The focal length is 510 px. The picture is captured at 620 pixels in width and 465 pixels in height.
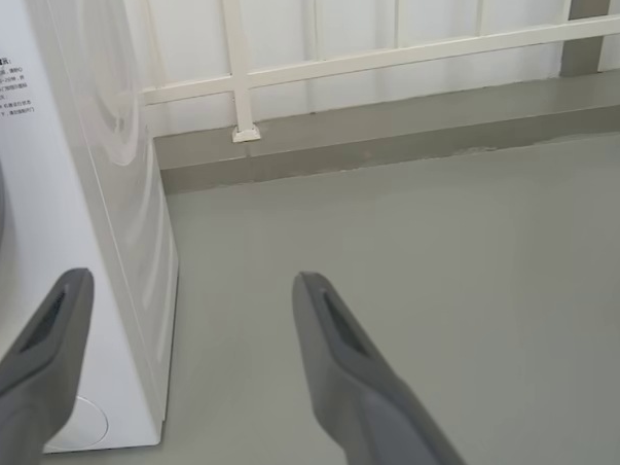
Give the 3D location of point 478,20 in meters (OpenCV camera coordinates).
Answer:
(0.366, -0.473, 1.222)

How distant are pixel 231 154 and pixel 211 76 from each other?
0.198 meters

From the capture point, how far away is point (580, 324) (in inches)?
30.86

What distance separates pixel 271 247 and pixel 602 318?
503mm

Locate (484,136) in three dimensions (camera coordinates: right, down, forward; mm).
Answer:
(390, -223, 1292)

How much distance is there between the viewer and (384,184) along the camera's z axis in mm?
1196

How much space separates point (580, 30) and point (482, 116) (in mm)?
264

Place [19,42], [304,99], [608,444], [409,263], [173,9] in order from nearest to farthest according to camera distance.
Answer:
1. [19,42]
2. [608,444]
3. [409,263]
4. [173,9]
5. [304,99]

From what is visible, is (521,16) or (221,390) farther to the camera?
(521,16)

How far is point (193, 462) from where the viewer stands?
0.593m

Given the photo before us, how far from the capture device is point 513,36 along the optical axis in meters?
1.244

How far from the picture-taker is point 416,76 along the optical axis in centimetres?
139.0

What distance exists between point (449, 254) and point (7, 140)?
0.756m

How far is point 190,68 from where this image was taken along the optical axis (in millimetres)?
1210

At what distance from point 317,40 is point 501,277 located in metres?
0.675

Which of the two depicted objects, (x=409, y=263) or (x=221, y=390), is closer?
(x=221, y=390)

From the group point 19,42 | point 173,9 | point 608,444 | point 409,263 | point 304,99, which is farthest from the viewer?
point 304,99

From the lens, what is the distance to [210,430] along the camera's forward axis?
24.89 inches

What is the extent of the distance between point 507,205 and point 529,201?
1.63 inches

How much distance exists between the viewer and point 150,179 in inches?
29.20

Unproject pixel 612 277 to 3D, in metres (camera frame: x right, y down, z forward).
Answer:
(0.431, 0.064, 0.872)

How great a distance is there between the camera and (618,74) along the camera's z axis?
1.423 m
